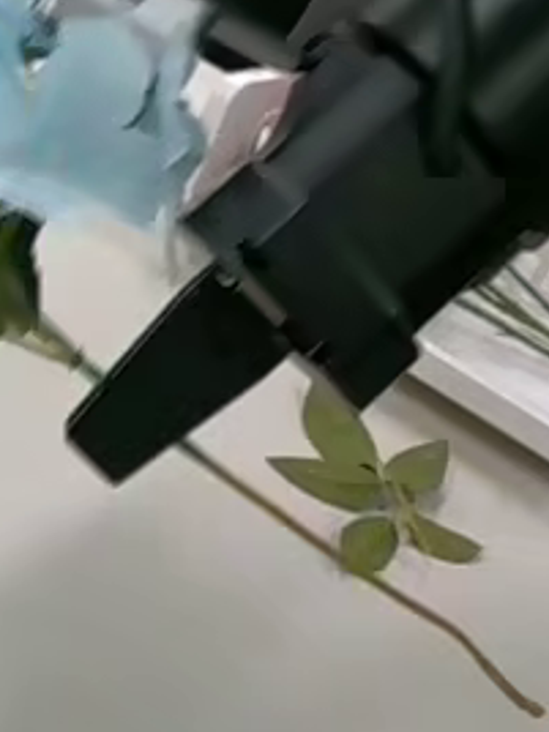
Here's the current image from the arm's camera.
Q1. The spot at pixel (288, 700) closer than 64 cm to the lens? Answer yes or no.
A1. yes

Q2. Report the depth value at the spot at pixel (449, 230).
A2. 26.9 cm

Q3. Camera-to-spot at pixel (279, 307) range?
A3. 25.2 cm

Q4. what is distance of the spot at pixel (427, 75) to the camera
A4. 26.6 cm

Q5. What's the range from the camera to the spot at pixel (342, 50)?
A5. 28.5 cm

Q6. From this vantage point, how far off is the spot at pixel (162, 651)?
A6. 44.6 cm

